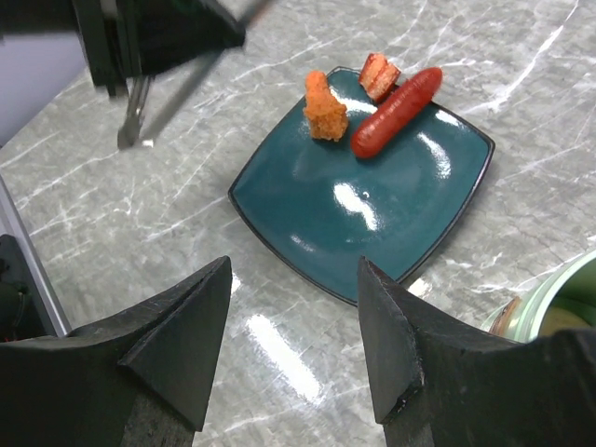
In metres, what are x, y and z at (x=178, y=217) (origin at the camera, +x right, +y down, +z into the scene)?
(-0.132, -0.004, 0.380)

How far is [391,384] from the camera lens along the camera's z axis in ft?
0.284

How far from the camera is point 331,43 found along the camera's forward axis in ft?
1.308

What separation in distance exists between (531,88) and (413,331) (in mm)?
327

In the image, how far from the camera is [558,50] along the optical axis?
1.045 ft

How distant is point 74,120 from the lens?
48.7cm

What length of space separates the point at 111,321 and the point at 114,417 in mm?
24

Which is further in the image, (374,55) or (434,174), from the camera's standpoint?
(374,55)

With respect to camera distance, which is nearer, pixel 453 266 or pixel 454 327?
pixel 454 327

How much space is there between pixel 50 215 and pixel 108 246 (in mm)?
109

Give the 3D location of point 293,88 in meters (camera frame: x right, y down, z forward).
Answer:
(-0.012, -0.142, 0.392)

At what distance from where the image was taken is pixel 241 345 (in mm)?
314

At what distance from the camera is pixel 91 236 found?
0.408 m

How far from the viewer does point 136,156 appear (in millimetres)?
428

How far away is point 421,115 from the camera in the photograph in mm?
316

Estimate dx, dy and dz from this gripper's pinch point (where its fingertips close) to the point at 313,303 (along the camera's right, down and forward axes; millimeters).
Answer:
(12, 50, 159)

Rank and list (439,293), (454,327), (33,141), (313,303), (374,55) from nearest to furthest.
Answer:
(454,327) < (439,293) < (313,303) < (374,55) < (33,141)

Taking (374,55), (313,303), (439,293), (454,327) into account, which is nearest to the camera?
(454,327)

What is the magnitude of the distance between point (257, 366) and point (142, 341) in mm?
251

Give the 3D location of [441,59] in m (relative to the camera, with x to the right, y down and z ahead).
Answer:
(0.132, -0.157, 0.351)

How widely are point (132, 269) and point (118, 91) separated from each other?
0.229 meters

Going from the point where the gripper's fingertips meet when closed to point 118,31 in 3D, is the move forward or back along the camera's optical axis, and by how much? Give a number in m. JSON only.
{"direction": "forward", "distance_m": 0.035}

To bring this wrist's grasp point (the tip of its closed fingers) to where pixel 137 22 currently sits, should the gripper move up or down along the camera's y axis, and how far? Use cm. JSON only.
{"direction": "up", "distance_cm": 12.7}

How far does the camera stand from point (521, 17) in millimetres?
340

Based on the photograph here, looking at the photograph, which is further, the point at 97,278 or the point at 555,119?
the point at 97,278

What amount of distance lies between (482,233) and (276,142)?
19.9cm

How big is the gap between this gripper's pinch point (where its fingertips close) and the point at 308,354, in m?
0.171
